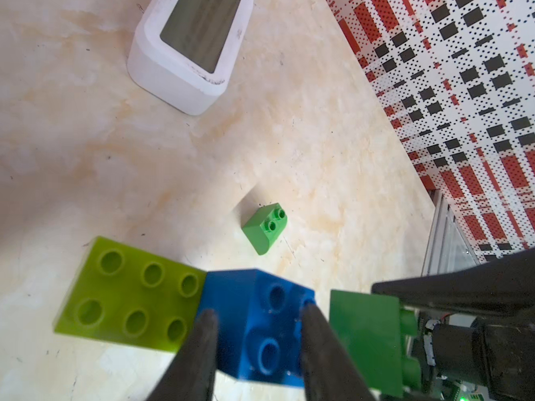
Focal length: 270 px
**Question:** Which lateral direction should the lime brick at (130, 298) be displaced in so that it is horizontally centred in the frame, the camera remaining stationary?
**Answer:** right

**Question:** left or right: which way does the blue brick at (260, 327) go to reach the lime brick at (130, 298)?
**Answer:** left

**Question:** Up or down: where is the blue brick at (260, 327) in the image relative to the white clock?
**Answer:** down

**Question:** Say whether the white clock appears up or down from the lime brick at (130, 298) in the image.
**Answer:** up

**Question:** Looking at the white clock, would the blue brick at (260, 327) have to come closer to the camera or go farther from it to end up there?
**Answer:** farther

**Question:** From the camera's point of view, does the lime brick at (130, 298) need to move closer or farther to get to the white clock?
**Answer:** farther

